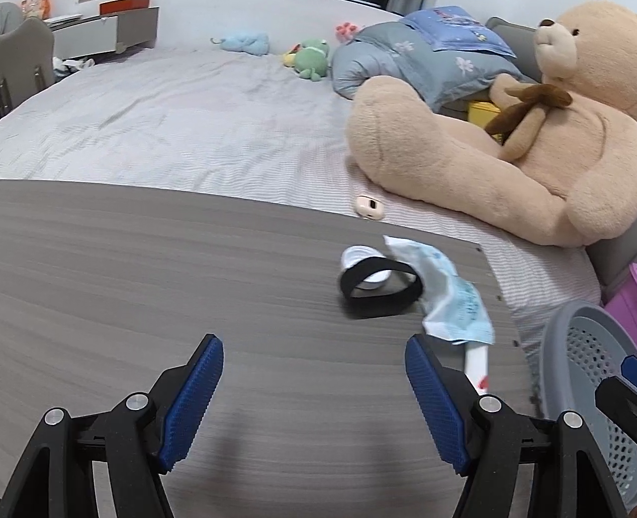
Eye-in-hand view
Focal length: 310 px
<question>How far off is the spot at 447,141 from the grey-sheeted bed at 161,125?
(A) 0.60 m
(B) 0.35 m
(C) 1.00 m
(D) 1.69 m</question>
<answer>A</answer>
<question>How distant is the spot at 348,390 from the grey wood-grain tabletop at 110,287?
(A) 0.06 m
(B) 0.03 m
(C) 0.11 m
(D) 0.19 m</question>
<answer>D</answer>
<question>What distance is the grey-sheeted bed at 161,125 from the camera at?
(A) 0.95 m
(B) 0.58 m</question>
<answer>B</answer>
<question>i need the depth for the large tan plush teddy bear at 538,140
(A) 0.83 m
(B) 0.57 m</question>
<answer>B</answer>
